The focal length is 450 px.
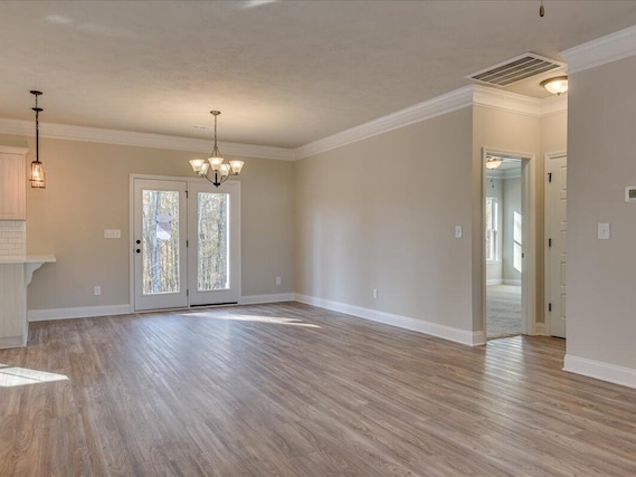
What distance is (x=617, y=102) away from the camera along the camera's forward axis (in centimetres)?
379

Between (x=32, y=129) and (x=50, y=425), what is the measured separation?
198 inches

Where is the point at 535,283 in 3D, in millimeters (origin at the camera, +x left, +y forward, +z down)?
(-2739, 5692, 563)

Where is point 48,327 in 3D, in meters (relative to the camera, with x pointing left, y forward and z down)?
(3.65, 5.95, 1.21)

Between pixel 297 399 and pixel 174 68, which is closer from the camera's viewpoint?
pixel 297 399

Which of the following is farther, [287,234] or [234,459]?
[287,234]

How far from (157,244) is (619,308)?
624 cm

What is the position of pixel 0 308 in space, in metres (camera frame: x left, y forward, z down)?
(3.47, 4.79, 0.77)

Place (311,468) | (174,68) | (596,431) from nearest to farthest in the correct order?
(311,468) → (596,431) → (174,68)

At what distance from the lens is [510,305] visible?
799 cm

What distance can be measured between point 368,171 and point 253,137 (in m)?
2.11

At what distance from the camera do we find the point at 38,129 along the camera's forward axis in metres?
6.28

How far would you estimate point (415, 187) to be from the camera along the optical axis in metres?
5.77

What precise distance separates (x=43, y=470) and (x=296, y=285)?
6.26 m

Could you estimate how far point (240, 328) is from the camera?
19.3 ft

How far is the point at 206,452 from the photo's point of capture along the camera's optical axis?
2527 millimetres

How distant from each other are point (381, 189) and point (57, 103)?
169 inches

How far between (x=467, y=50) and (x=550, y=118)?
2.22 meters

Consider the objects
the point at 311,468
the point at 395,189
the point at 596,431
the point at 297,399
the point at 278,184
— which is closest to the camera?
the point at 311,468

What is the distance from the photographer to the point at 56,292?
652cm

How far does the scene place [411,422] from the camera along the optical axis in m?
2.96

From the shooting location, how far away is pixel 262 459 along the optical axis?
2.46m
